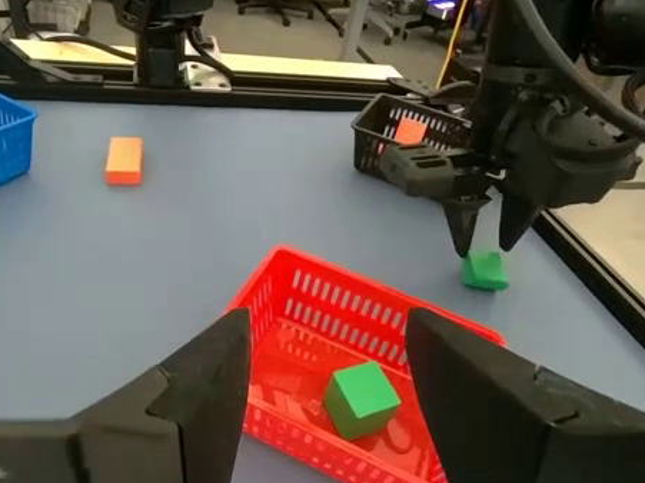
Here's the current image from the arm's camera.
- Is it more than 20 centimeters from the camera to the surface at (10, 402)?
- yes
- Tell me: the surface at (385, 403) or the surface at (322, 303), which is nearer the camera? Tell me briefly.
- The surface at (385, 403) is nearer.
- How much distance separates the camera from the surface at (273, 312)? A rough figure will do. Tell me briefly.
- The surface at (273, 312) sits about 31 centimeters away.
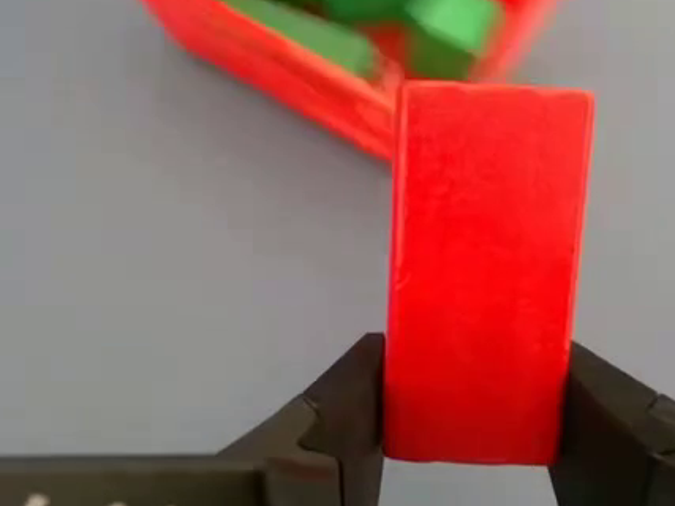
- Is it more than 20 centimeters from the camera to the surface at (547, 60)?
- yes
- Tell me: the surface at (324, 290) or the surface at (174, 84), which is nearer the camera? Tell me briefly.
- The surface at (324, 290) is nearer.
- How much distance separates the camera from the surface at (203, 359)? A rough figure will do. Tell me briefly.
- The surface at (203, 359) sits about 19 centimeters away.
